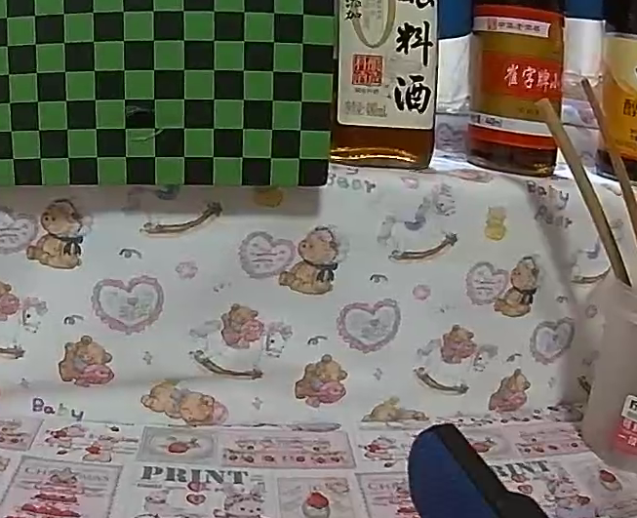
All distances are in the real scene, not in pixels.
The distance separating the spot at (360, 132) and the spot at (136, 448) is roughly 0.212 m.
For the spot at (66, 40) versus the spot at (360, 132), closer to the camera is the spot at (66, 40).
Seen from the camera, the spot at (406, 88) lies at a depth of 0.327 m.
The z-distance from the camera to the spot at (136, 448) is 0.300 m.
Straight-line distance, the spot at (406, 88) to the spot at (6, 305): 0.249 m.
